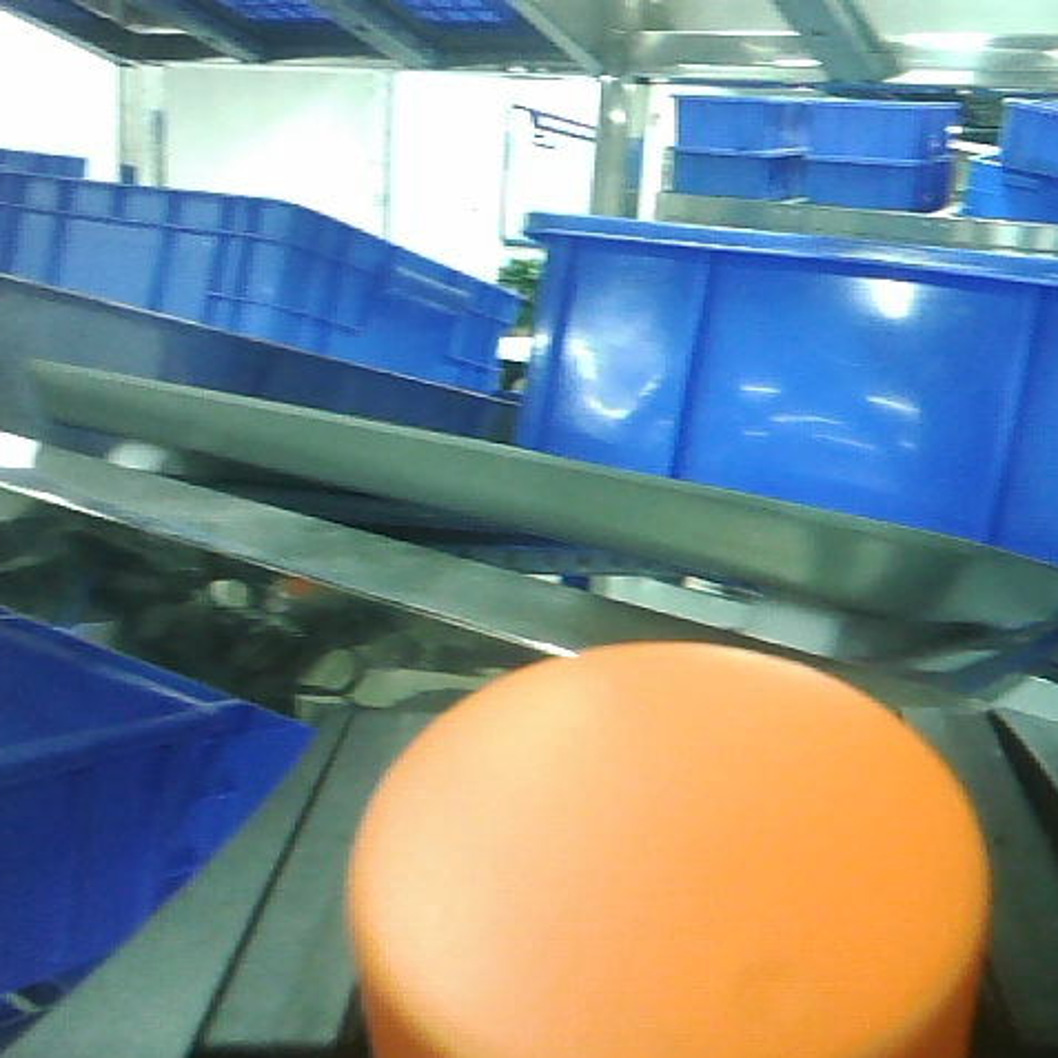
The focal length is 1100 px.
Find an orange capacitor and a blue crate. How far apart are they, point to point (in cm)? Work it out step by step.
Orange capacitor: at (653, 852), depth ≈ 7.2 cm
Blue crate: at (114, 770), depth ≈ 74.8 cm
Offset in the image plane ≈ 41.0 cm
Depth offset = 74.8 - 7.2 = 67.6 cm
Total distance = √(offset in the image plane² + depth offset²) = √(41.0² + 67.6²) = 79.1 cm
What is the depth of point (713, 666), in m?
0.091
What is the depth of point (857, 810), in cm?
7.7
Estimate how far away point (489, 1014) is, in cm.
6.3
